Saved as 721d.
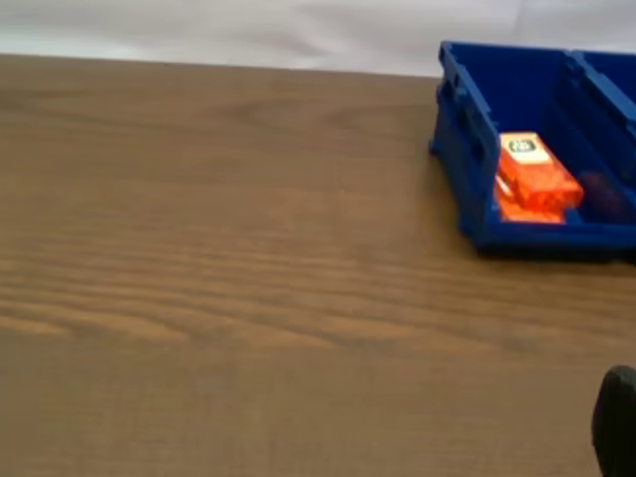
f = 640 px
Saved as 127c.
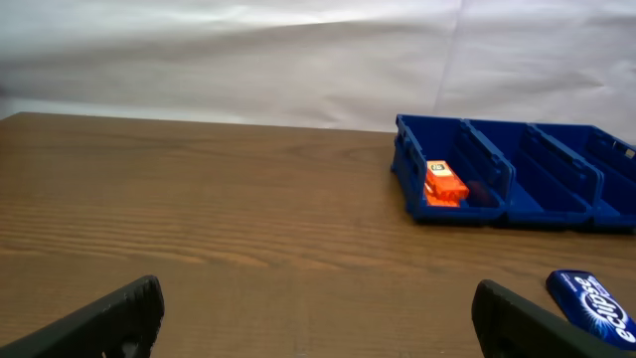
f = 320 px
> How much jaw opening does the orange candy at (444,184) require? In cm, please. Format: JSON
{"result_cm": 5}
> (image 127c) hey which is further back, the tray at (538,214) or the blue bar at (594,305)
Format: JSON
{"result": "tray"}
